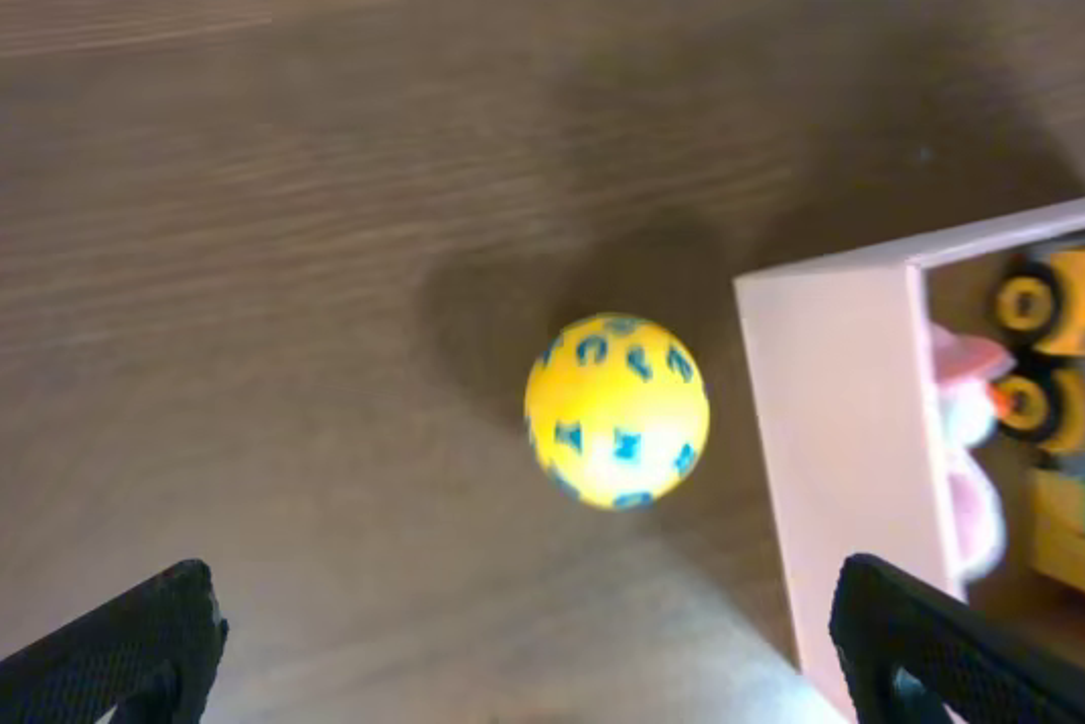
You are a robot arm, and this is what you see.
- What's the grasp width for the yellow lettered ball at column 619, row 412 in centimeters? Reply in plain English.
- Looks like 6.1 cm.
- Tell me the distance from the viewpoint to the yellow lettered ball at column 619, row 412. (in centimeters) Reply in plain English.
- About 20.6 cm.
